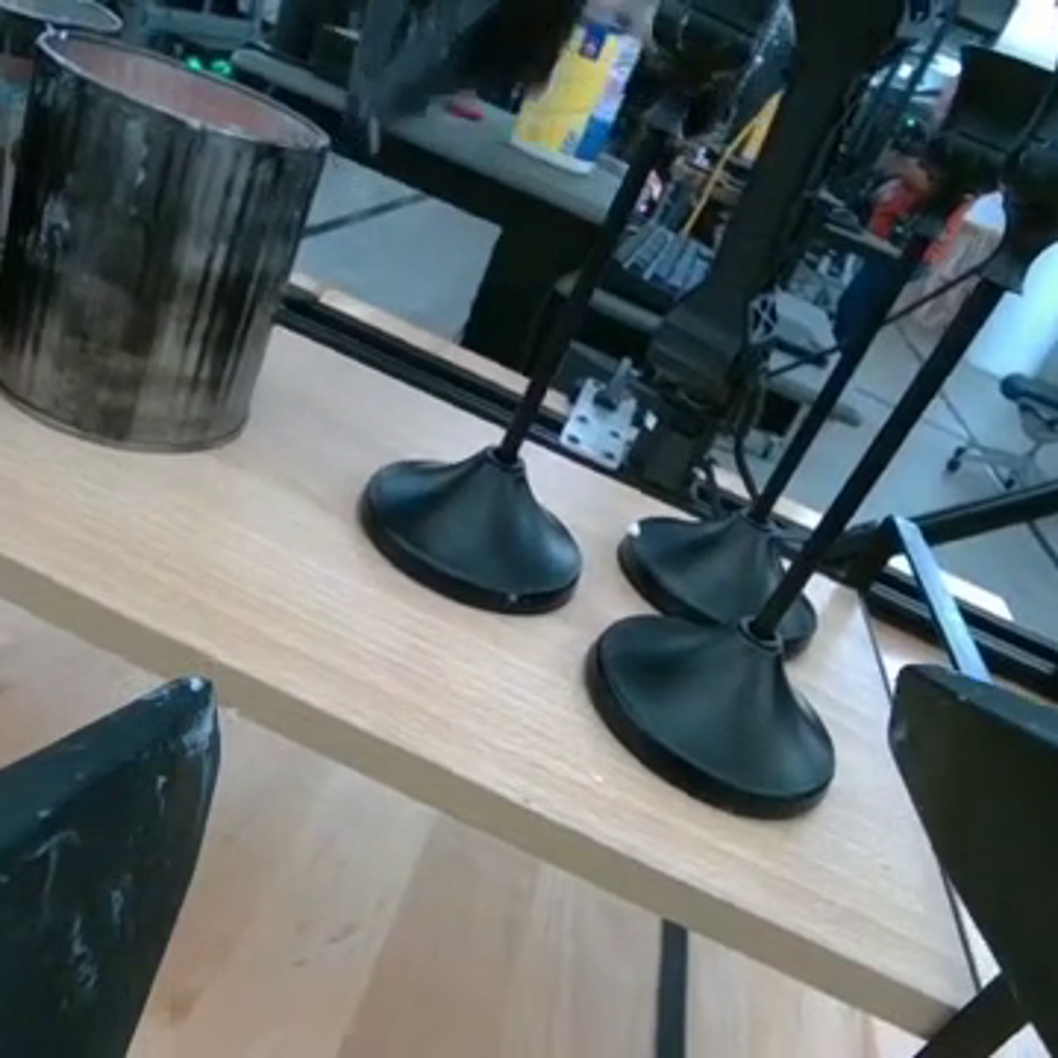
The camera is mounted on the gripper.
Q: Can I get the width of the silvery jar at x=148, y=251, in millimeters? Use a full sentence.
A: The breadth of the silvery jar at x=148, y=251 is about 68 millimeters.
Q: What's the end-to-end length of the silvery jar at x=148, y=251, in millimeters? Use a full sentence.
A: Based on the photo, the length of the silvery jar at x=148, y=251 is estimated at 105 millimeters.
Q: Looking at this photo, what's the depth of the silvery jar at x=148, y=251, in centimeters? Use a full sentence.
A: The estimated depth of the silvery jar at x=148, y=251 from the camera is 23 centimeters.
